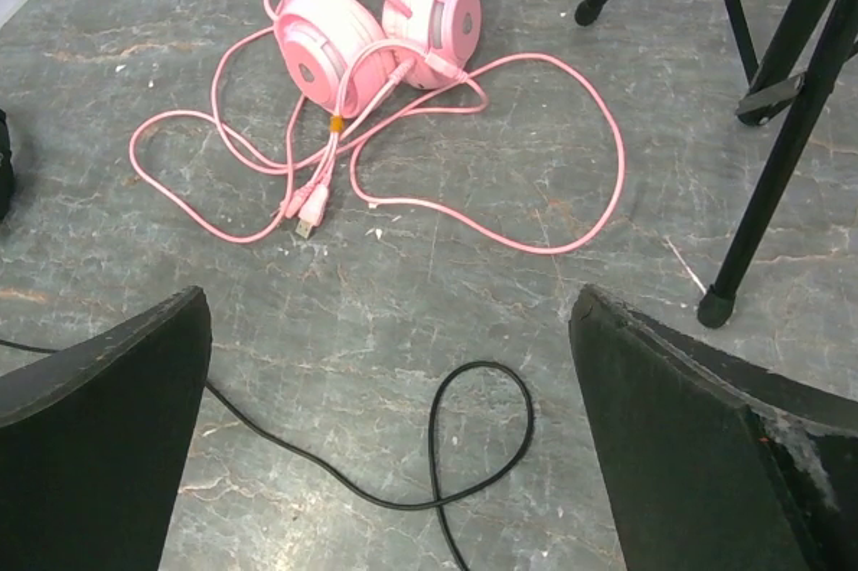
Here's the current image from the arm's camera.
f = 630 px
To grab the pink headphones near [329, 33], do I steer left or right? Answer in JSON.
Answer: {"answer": "left"}
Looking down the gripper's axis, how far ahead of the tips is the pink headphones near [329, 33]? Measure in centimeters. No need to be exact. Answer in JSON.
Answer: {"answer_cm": 30}
